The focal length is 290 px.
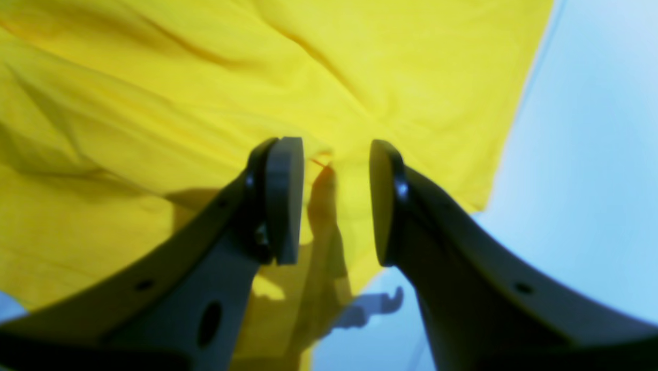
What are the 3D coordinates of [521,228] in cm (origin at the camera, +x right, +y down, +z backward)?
(13.3, 2.9, -20.0)

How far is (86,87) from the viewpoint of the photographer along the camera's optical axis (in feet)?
0.48

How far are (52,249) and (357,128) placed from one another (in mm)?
170

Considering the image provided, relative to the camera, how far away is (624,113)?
0.21 metres

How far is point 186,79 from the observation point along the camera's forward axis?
6.23 inches

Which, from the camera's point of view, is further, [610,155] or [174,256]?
[610,155]

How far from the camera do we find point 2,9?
0.456 ft

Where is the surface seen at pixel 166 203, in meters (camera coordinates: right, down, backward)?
(-0.086, 0.010, -0.157)

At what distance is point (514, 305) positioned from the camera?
0.05 m

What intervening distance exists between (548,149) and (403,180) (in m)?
0.18

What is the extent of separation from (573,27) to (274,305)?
27.6cm

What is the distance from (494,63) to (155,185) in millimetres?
219

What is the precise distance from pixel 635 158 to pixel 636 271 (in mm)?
87

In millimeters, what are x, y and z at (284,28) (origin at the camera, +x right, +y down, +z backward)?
(-25, -89, -166)

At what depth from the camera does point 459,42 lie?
0.609 ft

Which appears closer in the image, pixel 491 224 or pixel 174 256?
pixel 174 256

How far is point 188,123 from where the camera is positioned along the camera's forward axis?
15.8 cm

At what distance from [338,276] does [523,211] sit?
13.6 centimetres

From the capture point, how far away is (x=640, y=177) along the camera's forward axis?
0.22 m

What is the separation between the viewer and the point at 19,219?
0.472 ft
